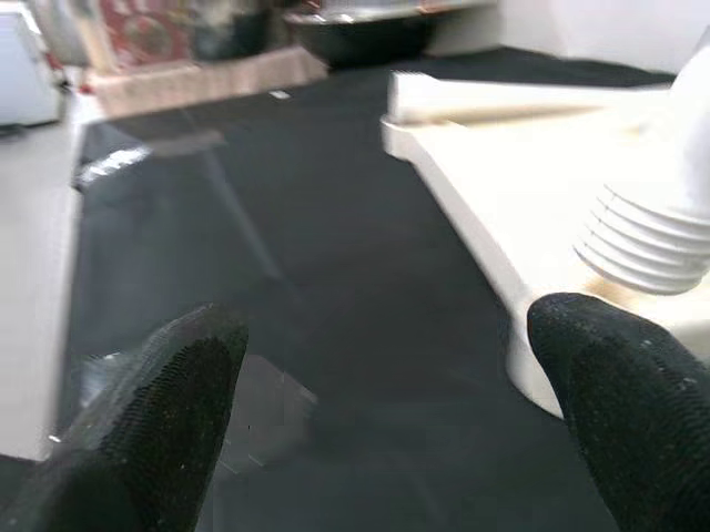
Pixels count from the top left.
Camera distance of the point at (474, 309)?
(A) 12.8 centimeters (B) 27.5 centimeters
B
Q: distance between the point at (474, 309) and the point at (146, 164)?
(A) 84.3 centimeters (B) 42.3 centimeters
B
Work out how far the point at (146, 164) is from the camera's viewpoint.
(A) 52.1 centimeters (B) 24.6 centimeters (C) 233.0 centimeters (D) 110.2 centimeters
A
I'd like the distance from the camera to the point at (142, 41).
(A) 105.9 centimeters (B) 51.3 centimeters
A
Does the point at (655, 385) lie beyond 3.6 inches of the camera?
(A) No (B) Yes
A
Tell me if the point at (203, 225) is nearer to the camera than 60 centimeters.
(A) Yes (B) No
A
